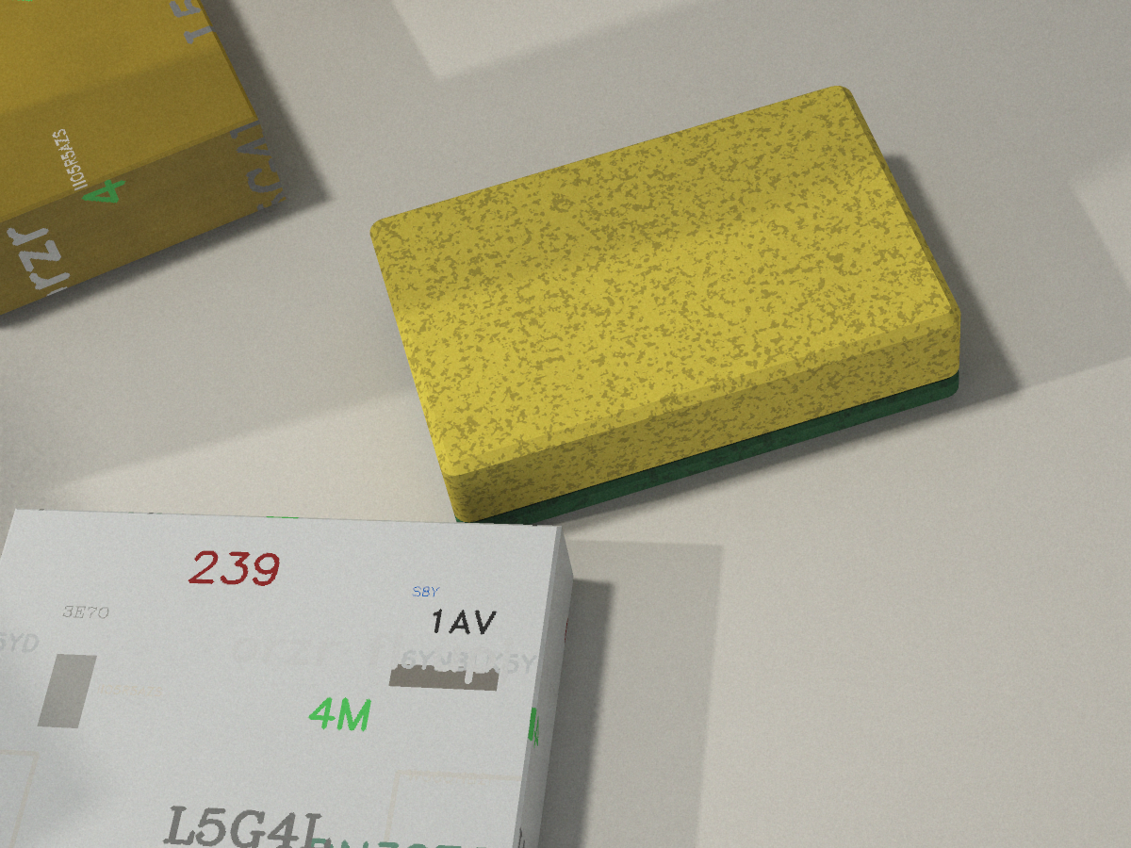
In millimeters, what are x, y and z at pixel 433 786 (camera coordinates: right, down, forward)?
(-24, 66, 412)

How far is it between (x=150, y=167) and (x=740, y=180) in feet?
0.431

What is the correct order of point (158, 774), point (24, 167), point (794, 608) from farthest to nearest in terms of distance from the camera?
point (24, 167) → point (794, 608) → point (158, 774)

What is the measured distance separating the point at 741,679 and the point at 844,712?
2.1 centimetres

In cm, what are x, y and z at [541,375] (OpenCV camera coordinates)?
(-0.5, -1.0, 45.6)

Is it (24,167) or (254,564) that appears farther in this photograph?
(24,167)

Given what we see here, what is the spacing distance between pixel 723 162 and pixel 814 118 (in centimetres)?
2.3

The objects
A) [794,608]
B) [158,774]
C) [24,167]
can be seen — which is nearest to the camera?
[158,774]

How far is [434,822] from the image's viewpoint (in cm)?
40.8

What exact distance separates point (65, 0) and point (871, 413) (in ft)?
0.709

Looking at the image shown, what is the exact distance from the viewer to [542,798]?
428mm

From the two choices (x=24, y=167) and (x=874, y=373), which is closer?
(x=874, y=373)

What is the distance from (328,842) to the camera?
40.9cm

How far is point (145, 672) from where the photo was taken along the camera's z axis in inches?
17.10

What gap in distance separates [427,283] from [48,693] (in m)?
0.115

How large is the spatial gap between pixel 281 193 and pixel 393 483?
0.279 feet

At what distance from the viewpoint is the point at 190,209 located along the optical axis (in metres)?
0.515

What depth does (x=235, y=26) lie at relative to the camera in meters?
0.565

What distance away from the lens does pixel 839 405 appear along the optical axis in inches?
18.24

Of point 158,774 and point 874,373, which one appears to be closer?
point 158,774

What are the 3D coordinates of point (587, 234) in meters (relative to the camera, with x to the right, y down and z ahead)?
(0.005, -0.040, 0.475)

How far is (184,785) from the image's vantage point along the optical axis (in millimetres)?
419

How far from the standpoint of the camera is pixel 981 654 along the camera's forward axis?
437mm
